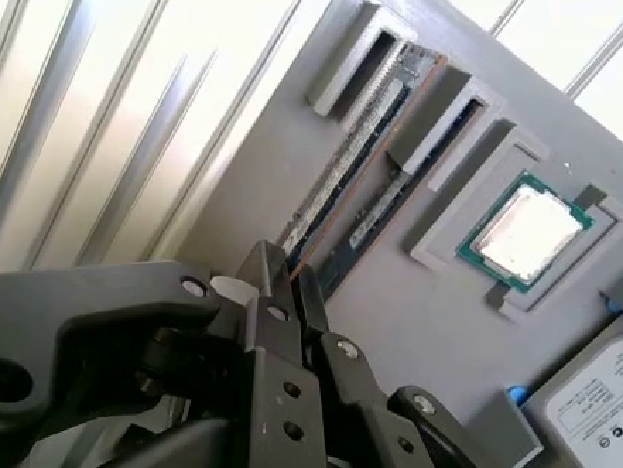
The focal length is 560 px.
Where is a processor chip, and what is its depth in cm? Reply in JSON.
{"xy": [530, 226], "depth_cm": 20.5}
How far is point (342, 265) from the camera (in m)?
0.207
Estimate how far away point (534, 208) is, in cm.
20.2
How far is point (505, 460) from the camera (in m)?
0.235
